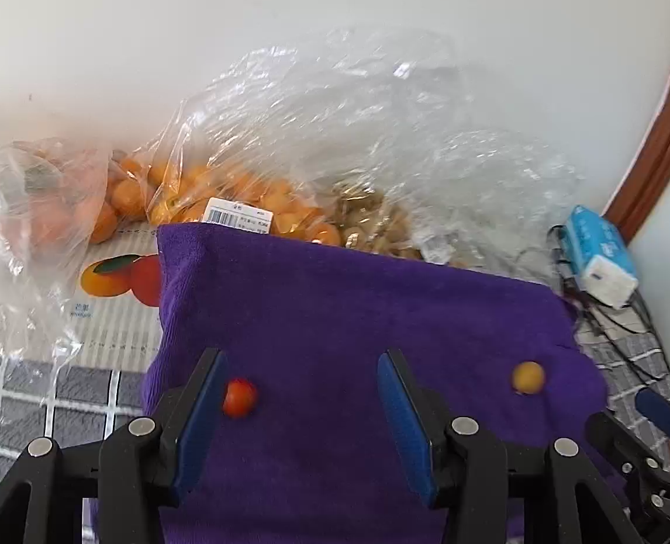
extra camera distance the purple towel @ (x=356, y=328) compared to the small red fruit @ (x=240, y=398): 78 millimetres
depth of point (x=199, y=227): 245 millimetres
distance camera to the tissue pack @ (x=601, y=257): 368 millimetres
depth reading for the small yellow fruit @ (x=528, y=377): 250 millimetres
